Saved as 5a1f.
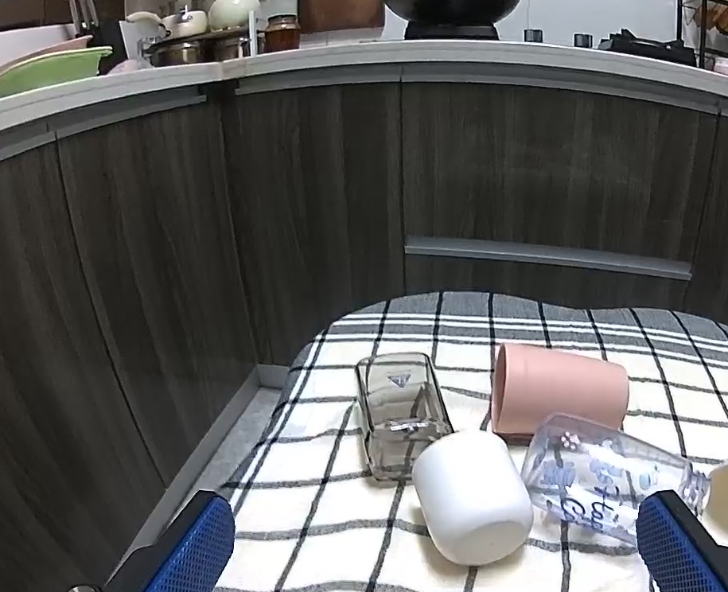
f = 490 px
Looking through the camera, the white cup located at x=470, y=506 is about 25.0 centimeters away.
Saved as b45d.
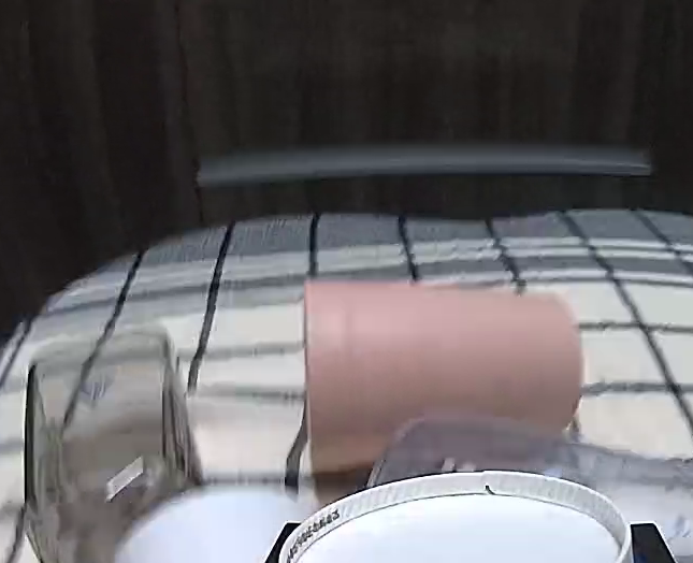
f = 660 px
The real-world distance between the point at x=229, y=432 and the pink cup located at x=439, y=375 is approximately 10.9 centimeters.
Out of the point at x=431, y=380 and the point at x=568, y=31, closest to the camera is the point at x=431, y=380.
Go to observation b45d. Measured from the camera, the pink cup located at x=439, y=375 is 23.2 centimeters away.
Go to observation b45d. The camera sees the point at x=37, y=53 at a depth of 75.3 centimeters.
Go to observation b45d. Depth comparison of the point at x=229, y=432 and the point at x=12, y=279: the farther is the point at x=12, y=279.
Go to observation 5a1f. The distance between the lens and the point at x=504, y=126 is 82.1 centimeters.
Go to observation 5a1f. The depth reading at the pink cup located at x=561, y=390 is 34.3 centimeters.
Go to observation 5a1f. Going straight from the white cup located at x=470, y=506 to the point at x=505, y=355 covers 15.3 centimeters.
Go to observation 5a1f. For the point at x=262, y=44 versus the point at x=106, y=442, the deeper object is the point at x=262, y=44.
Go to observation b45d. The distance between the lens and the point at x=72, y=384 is 23.7 centimeters.
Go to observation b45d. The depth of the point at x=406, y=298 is 25.0 centimeters.
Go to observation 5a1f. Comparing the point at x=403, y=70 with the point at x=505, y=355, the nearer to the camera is the point at x=505, y=355.
